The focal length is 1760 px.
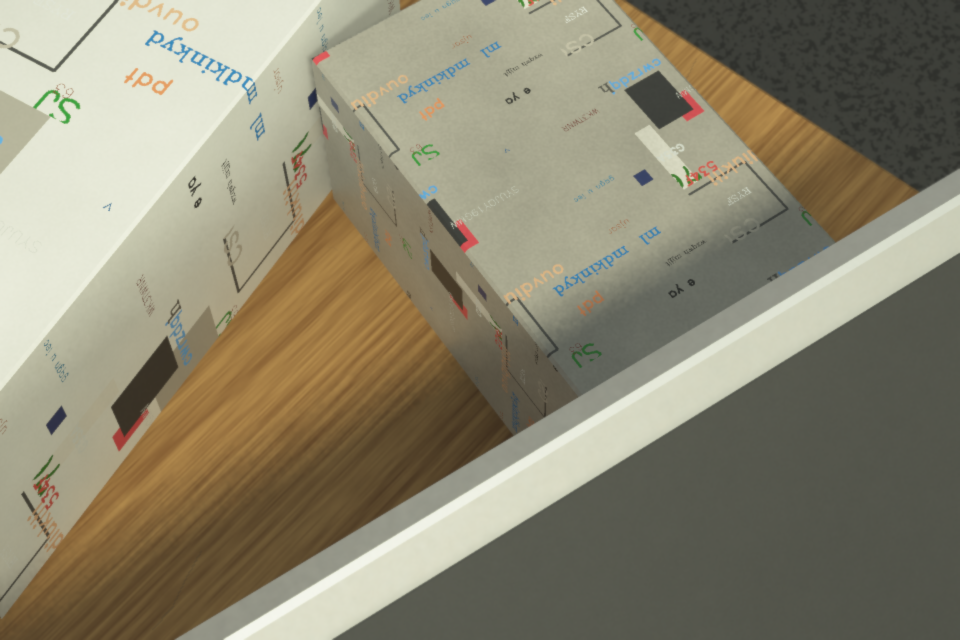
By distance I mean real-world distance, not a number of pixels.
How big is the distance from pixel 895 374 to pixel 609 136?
0.491 ft

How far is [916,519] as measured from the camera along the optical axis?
0.29 meters

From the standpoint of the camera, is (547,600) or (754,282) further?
(754,282)

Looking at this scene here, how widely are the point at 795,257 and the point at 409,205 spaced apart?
0.303 feet

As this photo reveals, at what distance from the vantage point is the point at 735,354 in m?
0.27

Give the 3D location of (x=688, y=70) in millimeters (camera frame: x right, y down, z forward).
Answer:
(60, -72, 505)

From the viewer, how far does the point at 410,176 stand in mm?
412

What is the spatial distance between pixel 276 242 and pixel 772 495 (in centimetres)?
22.2

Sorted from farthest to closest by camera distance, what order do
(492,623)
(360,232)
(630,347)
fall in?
(360,232) → (630,347) → (492,623)

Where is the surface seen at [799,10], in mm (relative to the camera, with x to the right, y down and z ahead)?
(244, -237, 1346)

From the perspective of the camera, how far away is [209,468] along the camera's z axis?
0.45 metres

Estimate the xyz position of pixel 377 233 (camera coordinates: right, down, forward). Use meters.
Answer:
(-0.027, -0.023, 0.463)

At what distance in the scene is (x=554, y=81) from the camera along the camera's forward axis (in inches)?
16.72

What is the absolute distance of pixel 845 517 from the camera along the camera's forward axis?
287 millimetres

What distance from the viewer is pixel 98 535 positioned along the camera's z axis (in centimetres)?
43.8

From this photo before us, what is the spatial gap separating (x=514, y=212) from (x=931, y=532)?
142 millimetres

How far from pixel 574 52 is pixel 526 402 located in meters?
0.09

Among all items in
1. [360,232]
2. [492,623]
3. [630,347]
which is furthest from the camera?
[360,232]

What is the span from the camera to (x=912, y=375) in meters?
0.28

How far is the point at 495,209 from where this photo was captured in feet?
1.34

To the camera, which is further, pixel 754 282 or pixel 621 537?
pixel 754 282

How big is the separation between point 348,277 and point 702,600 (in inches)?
8.45
